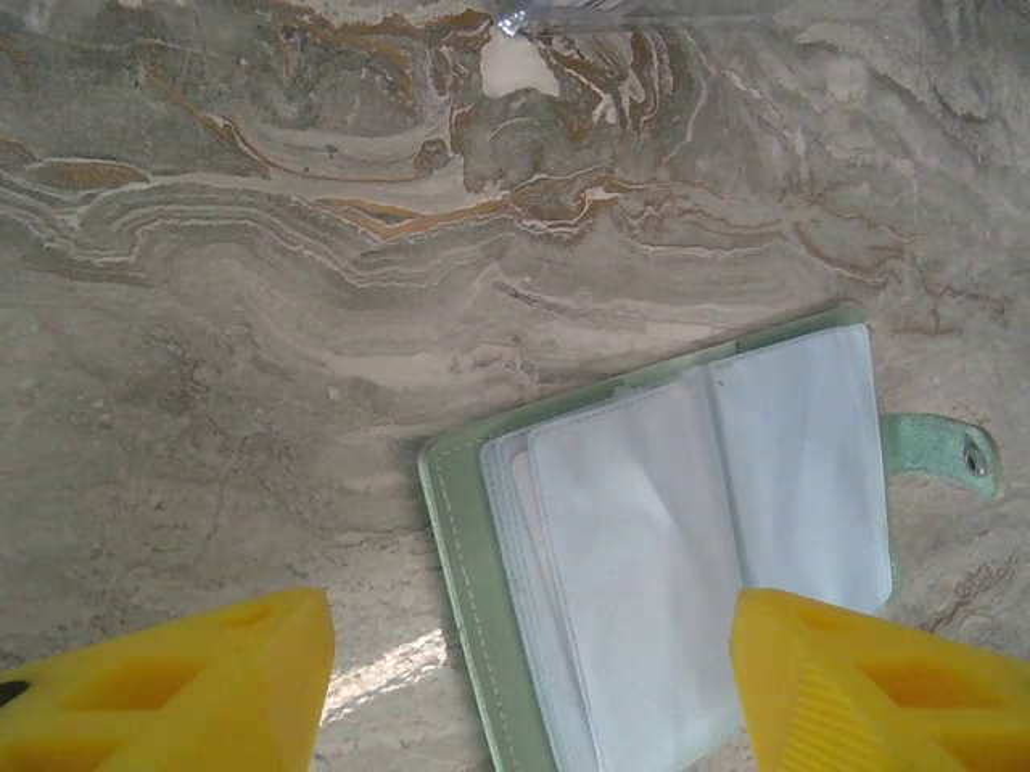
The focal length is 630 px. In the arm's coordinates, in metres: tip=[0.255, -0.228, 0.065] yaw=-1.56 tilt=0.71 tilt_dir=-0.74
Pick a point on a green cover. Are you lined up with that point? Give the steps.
Green cover: pixel (939, 446)
Going straight down, the gripper lands at: (411, 557)
Error right in the image ≈ 0.197 m
Error up in the image ≈ 0.019 m
Image right, in the arm's axes = (cos(yaw), sin(yaw)) = (cos(-1.56), sin(-1.56)) = (0.011, -1.000)
Image up, in the arm's axes = (-sin(yaw), cos(yaw)) = (1.000, 0.011)
Move = error right × image right + error up × image up = 0.197 × (0.011, -1.000) + 0.019 × (1.000, 0.011) = (0.021, -0.197) m
Goal = tip + move = (0.255, -0.228) + (0.021, -0.197) = (0.276, -0.425) m
Length of the move = √(0.021² + (-0.197)²) = 0.198 m
Lined up (within 0.02 m)? 0.198 ≥ 0.02, so no
